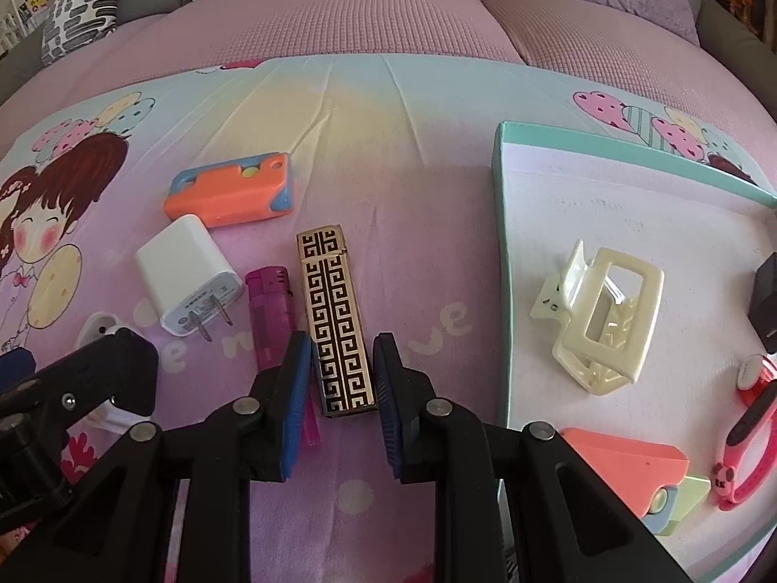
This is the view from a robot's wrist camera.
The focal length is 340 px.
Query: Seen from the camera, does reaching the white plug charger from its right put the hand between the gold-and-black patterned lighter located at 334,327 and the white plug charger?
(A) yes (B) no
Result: A
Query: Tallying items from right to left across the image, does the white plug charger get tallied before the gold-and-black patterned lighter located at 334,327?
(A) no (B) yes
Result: A
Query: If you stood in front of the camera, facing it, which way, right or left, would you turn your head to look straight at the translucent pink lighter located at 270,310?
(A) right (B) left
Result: A
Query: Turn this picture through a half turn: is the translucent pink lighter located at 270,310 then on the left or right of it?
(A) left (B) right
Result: B
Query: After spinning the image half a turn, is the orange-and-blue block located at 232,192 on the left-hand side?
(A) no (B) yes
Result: A
